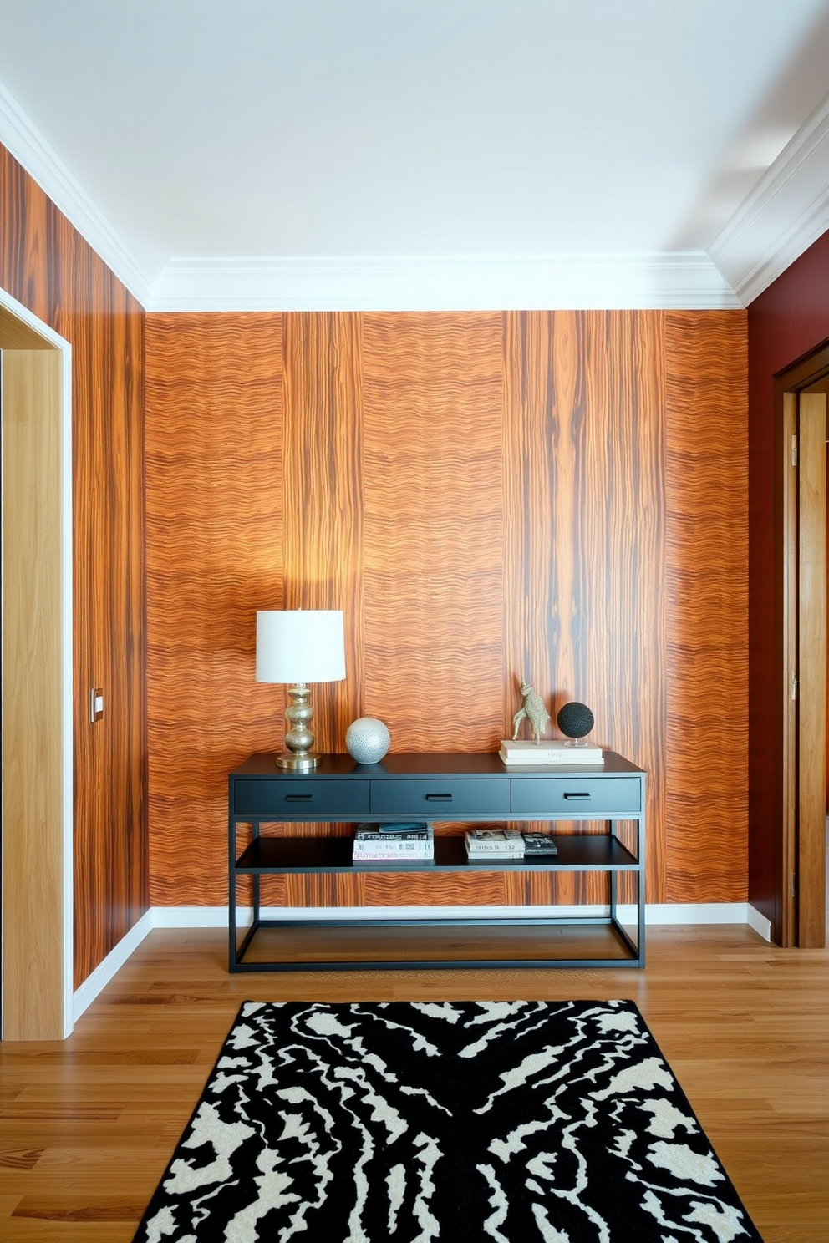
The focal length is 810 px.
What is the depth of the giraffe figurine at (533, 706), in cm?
320.3
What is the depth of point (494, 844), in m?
3.12
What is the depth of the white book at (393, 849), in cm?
306.2
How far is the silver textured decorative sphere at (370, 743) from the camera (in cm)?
311.9
